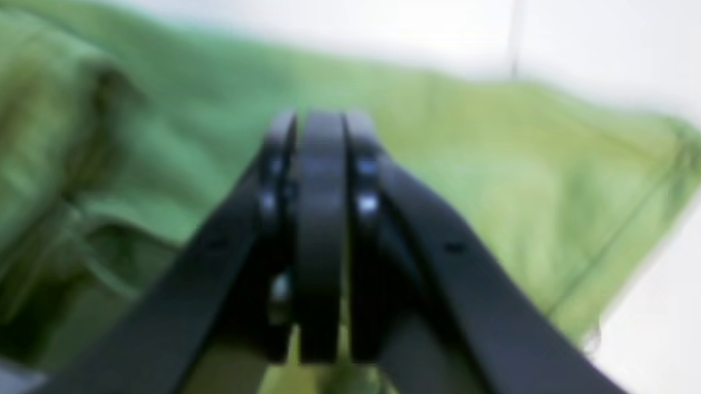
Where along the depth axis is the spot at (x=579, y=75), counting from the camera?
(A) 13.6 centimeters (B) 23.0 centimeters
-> B
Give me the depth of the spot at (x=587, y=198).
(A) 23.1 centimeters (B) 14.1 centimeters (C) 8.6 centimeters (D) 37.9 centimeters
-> A
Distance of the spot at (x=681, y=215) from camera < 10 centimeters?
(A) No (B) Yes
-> A
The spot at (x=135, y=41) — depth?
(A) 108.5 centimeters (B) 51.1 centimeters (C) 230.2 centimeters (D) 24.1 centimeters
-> D
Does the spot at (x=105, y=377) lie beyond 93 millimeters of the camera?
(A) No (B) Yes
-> A
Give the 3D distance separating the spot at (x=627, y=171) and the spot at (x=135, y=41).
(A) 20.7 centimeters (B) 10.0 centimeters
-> A
